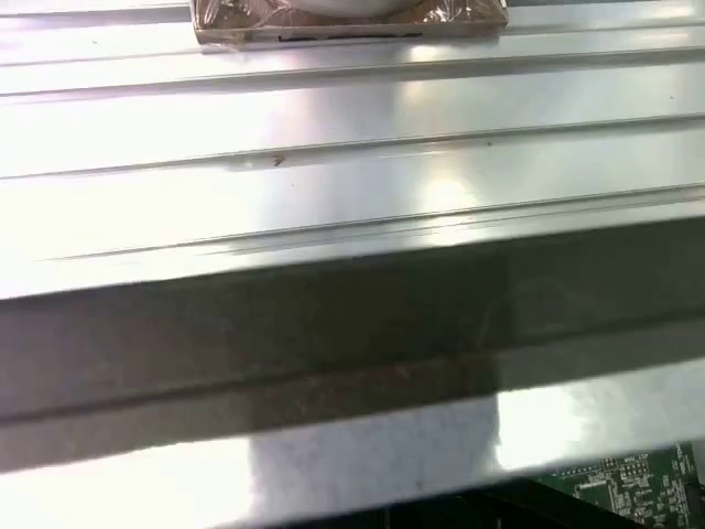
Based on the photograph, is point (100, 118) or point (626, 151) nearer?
point (100, 118)

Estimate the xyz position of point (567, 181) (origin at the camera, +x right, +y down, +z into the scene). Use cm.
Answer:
(11.5, -4.7, 23.2)

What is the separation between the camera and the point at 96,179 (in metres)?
0.201

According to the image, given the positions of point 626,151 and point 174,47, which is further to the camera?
point 626,151

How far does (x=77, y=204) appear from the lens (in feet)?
0.647

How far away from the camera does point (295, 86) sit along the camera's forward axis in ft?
0.719

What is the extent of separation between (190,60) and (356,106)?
0.084 meters

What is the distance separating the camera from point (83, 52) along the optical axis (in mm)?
204

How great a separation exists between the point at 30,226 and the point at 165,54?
0.102 metres

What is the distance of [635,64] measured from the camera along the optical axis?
0.802 ft

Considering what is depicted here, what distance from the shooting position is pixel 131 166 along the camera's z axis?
0.203 metres

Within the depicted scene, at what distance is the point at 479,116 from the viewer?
0.229 m

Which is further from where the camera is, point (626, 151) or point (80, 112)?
point (626, 151)

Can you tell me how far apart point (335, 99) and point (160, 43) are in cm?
8.9

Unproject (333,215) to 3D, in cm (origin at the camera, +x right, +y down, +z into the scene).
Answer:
(-0.9, -2.7, 21.4)

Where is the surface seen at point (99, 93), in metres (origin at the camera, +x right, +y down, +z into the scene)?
(-0.119, -0.083, 0.203)

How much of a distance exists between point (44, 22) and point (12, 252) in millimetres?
111

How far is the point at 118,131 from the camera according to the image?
203 mm

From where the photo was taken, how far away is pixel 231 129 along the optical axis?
212mm

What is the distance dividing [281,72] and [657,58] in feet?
0.698

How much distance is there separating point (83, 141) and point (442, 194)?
0.569ft
